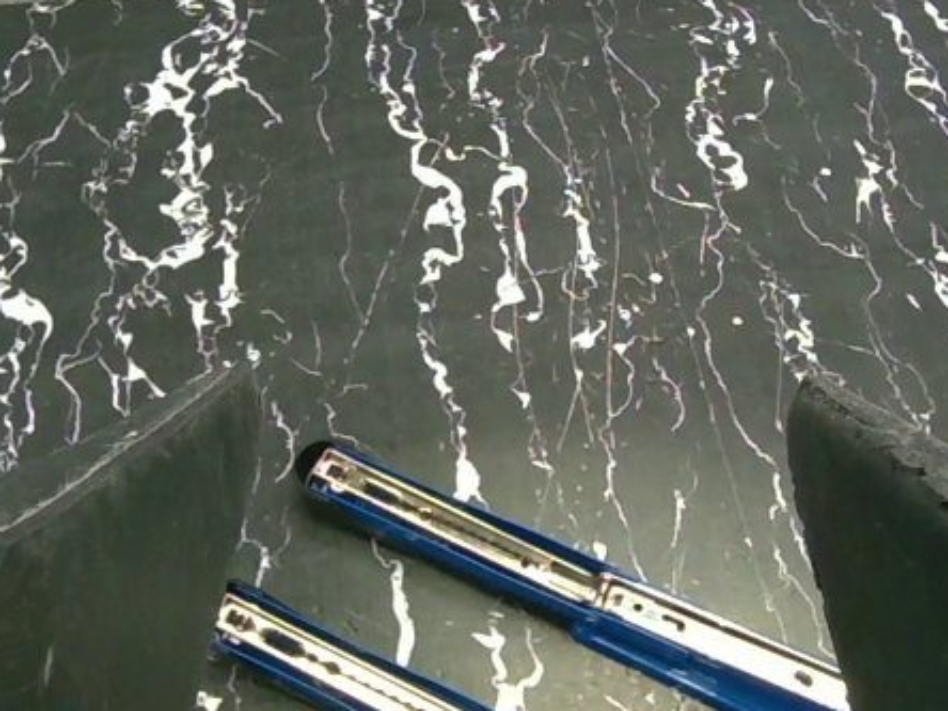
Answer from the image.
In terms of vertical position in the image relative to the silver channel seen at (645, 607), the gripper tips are further up.
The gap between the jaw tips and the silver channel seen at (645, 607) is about 265 mm.
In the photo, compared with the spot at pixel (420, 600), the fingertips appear higher.
